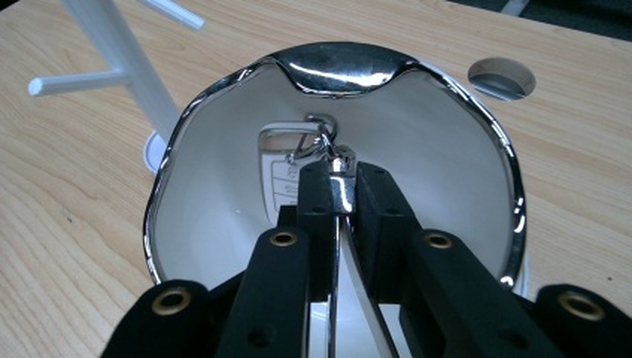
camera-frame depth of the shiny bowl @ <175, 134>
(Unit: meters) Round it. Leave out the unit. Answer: 0.13
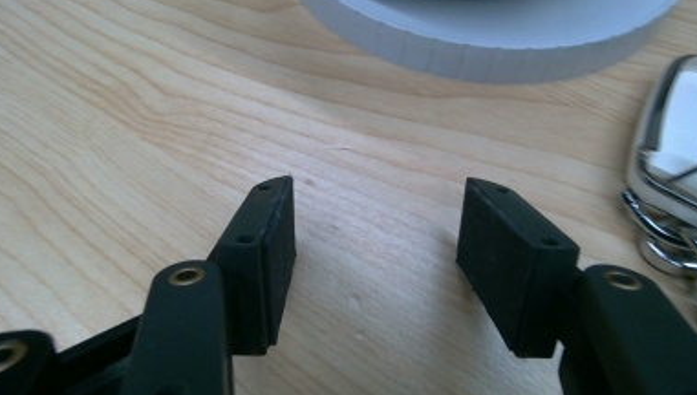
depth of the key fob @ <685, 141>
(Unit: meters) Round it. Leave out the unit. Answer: 0.11
